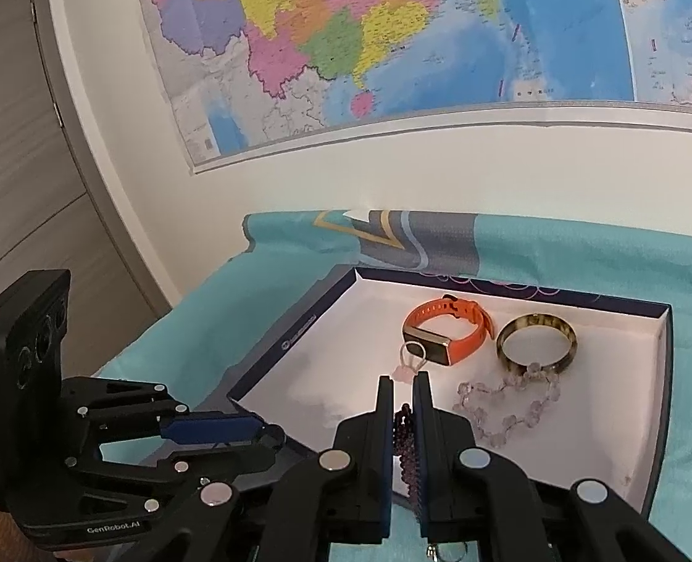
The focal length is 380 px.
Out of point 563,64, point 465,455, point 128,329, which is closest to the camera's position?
point 465,455

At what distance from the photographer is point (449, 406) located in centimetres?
24.2

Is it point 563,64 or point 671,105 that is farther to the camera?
point 563,64

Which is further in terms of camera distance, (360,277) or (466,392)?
(360,277)

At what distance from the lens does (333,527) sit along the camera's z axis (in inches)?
2.60

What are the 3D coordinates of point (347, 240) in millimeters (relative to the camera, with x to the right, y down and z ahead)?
(2, -53, 505)

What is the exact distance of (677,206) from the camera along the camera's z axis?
0.721 feet

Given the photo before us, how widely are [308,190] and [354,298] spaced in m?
0.223

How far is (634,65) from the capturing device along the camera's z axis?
7.44 inches

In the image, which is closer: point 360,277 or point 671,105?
point 671,105

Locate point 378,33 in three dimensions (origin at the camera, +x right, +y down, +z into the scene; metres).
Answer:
(0.024, -0.248, 0.319)

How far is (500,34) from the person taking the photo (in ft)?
0.814

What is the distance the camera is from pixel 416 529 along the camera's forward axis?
0.180 m

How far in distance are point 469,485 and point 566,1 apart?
32.1cm

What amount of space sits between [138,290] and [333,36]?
52.71 inches

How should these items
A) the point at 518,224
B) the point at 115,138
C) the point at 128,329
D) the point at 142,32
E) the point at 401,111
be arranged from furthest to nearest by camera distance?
the point at 128,329
the point at 115,138
the point at 142,32
the point at 401,111
the point at 518,224

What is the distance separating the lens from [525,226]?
0.327 meters

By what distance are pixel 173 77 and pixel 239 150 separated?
242mm

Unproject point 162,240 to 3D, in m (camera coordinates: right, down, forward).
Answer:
(-0.649, -0.144, 1.213)

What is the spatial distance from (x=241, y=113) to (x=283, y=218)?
0.599 feet

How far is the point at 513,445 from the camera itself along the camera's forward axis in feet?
0.650

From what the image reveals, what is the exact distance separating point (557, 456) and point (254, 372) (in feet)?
0.789

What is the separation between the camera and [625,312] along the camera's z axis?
22.1 centimetres
